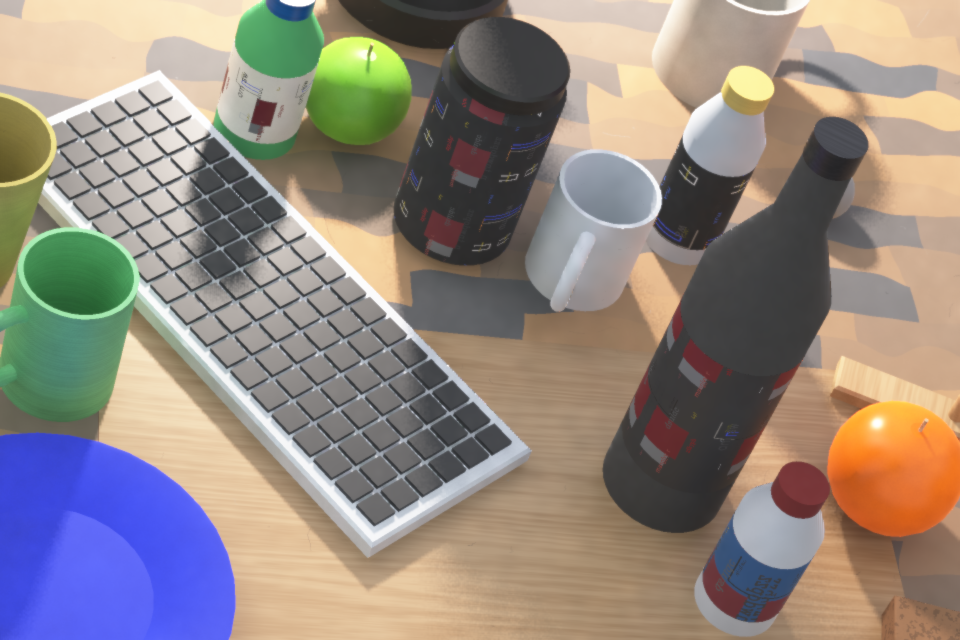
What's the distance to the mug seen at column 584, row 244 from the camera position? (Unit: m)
1.56 m
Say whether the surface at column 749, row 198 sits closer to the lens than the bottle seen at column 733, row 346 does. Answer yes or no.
No
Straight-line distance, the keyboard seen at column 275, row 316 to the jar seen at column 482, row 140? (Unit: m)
0.16 m
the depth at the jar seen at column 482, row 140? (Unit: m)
1.53 m
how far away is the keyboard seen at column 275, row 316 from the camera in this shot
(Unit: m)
1.52 m
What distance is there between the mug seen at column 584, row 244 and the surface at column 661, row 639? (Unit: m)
0.25 m
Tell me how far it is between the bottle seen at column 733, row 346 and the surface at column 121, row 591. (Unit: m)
0.36 m
